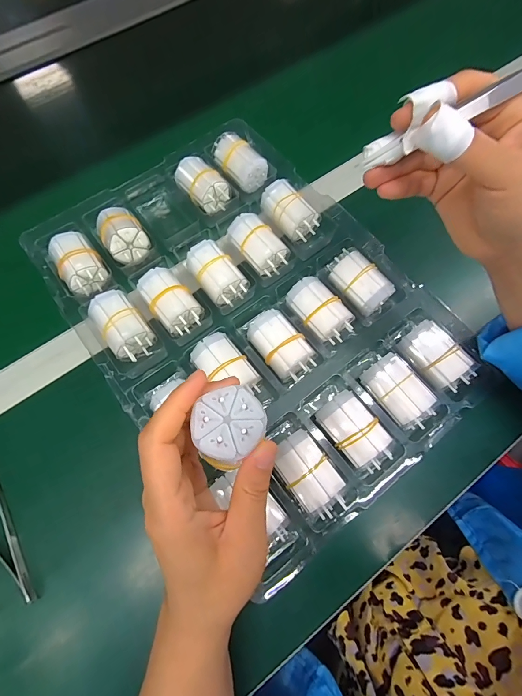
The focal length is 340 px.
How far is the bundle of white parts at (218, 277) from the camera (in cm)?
33.5
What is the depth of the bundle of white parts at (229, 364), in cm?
30.1
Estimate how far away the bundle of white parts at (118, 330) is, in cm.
31.3
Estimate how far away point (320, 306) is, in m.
0.303
